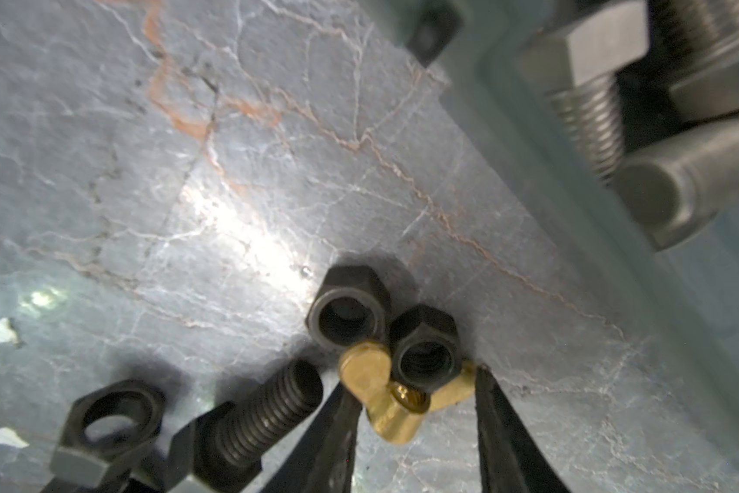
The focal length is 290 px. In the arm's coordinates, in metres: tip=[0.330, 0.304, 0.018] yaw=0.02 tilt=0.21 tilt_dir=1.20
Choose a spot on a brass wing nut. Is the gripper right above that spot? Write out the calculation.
Brass wing nut: pixel (400, 400)
Going straight down, the gripper lands at: (425, 395)
Error right in the image ≈ -0.009 m
Error up in the image ≈ 0.005 m
Image right, in the arm's axes = (cos(yaw), sin(yaw)) = (cos(0.02), sin(0.02)) = (1.000, 0.020)
Image up, in the arm's axes = (-sin(yaw), cos(yaw)) = (-0.020, 1.000)
Move = error right × image right + error up × image up = -0.009 × (1.000, 0.020) + 0.005 × (-0.020, 1.000) = (-0.009, 0.005) m
New position = tip + move = (0.330, 0.304) + (-0.009, 0.005) = (0.321, 0.309) m
Length of the move = √((-0.009)² + 0.005²) = 0.010 m
Lined up (within 0.02 m)? 0.010 < 0.02, so yes
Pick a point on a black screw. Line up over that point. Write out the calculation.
Black screw: pixel (254, 418)
Going straight down, the gripper lands at: (425, 395)
Error right in the image ≈ -0.050 m
Error up in the image ≈ 0.003 m
Image right, in the arm's axes = (cos(yaw), sin(yaw)) = (cos(0.02), sin(0.02)) = (1.000, 0.020)
Image up, in the arm's axes = (-sin(yaw), cos(yaw)) = (-0.020, 1.000)
Move = error right × image right + error up × image up = -0.050 × (1.000, 0.020) + 0.003 × (-0.020, 1.000) = (-0.050, 0.002) m
New position = tip + move = (0.330, 0.304) + (-0.050, 0.002) = (0.280, 0.306) m
Length of the move = √((-0.050)² + 0.002²) = 0.050 m
Lined up already (within 0.02 m)? 0.050 ≥ 0.02, so no
